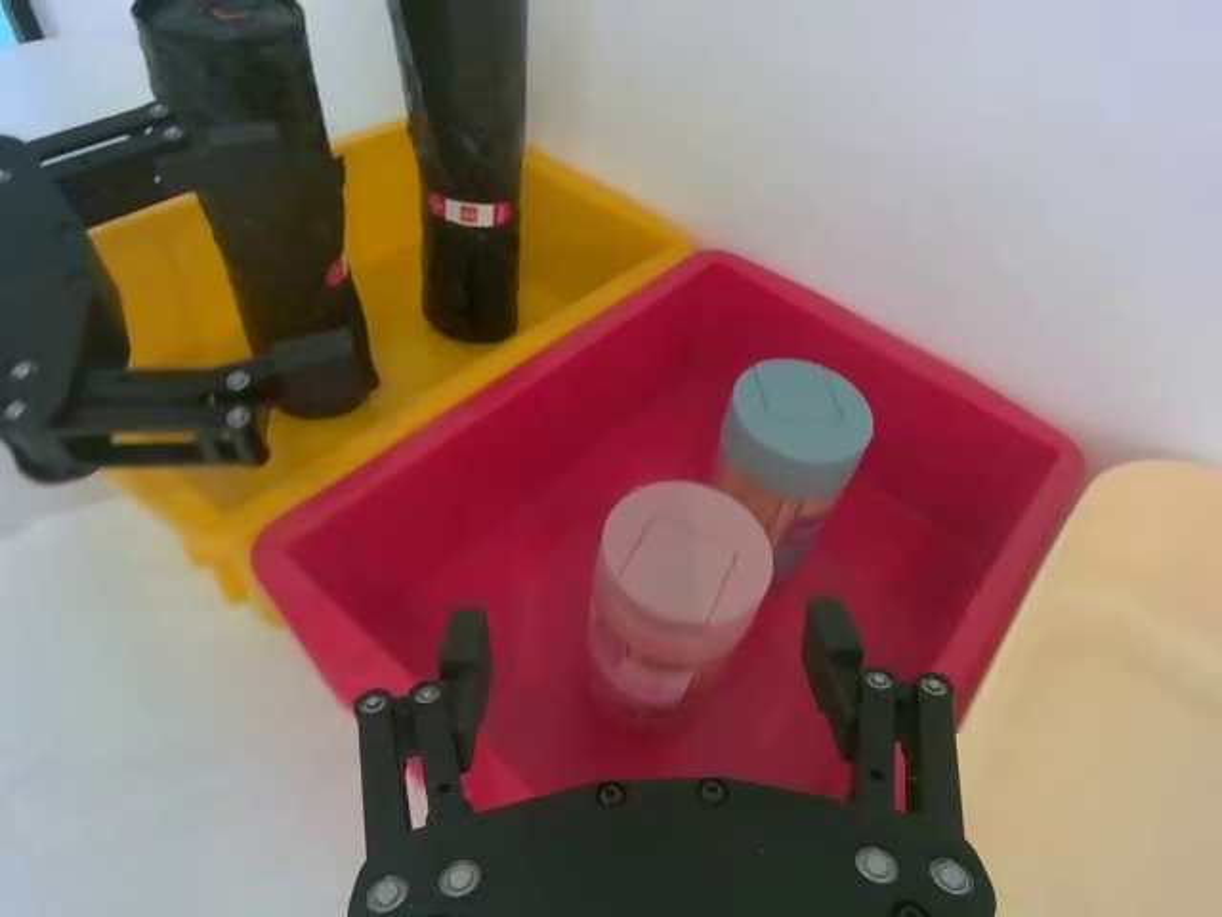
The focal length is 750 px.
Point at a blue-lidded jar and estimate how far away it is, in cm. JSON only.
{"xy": [799, 430], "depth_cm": 24.6}
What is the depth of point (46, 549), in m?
0.279
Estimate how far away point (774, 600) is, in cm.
29.4
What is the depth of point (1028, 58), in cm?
24.3
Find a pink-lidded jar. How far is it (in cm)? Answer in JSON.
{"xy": [680, 574], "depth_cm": 20.3}
